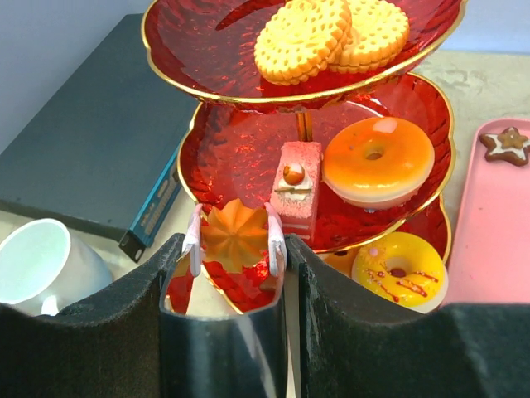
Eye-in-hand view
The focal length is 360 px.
Q: How much jaw opening does the orange doughnut at (377, 162) require, in inches? Number only.
A: 2.6
Q: Which lies at the greater depth: the cake slice at (296, 195) or the yellow doughnut at (399, 270)?
A: yellow doughnut
Q: Estimate how far the orange pastry at (233, 230) lies from the cake slice at (296, 195) in the physical scene. Give it in inches. Number only.
A: 3.1
Q: the depth at the orange doughnut at (377, 162), in inches? Number only.
A: 9.1
